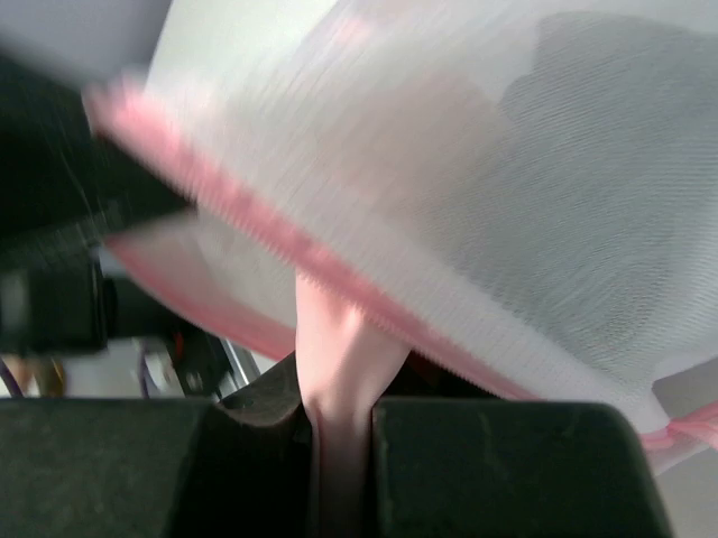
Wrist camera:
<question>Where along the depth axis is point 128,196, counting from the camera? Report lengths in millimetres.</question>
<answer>90 mm</answer>
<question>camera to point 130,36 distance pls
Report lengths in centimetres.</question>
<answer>50.0 cm</answer>
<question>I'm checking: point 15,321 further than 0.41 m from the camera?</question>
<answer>no</answer>
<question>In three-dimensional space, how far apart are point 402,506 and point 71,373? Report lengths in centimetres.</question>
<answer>80.2 cm</answer>
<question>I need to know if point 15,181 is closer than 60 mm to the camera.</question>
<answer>no</answer>
